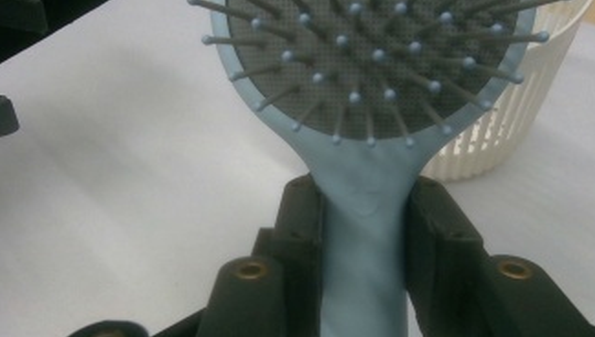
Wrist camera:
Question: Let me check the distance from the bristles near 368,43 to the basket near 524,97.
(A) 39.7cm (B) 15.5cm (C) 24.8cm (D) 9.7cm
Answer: (B) 15.5cm

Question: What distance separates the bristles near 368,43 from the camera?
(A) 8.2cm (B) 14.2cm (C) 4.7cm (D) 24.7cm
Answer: (A) 8.2cm

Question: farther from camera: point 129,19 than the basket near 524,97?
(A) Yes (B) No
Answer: (A) Yes

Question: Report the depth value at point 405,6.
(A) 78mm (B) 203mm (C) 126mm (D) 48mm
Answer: (A) 78mm

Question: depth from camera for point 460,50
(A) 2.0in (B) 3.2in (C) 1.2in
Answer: (B) 3.2in

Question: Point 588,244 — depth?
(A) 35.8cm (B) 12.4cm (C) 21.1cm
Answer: (C) 21.1cm

